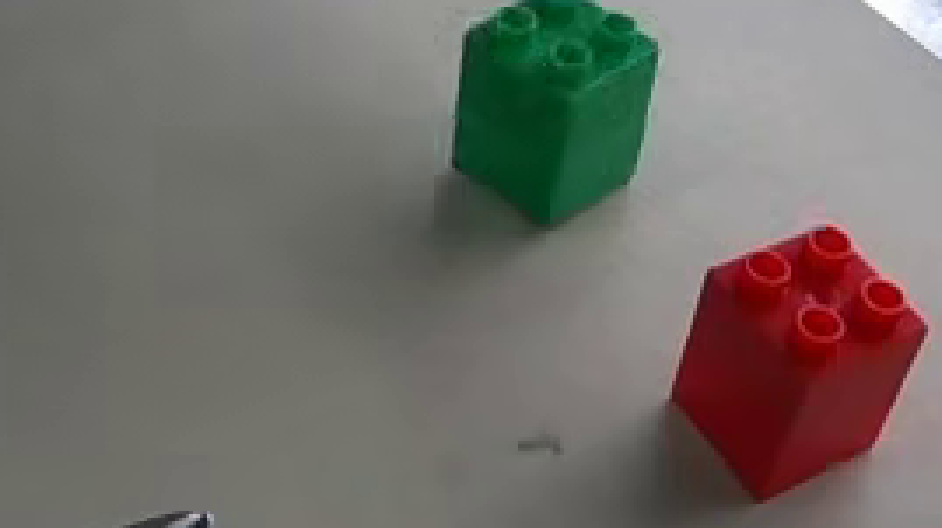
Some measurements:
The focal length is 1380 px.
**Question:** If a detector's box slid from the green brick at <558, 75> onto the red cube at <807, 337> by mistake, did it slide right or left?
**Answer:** Right.

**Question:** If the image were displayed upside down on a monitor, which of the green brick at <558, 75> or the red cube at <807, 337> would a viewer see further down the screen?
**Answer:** The green brick.

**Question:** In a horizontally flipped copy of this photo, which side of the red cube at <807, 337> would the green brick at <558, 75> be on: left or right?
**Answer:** Right.

